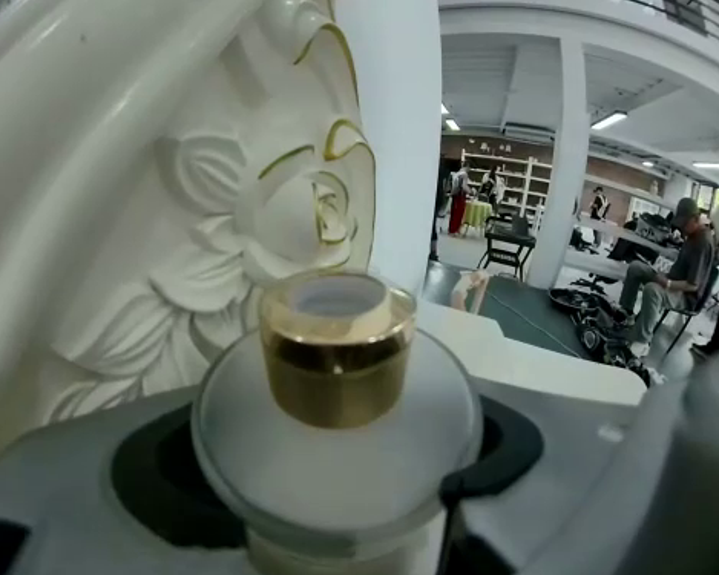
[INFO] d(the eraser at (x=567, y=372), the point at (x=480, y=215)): Eraser not visible.
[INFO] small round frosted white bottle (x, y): (x=342, y=431)
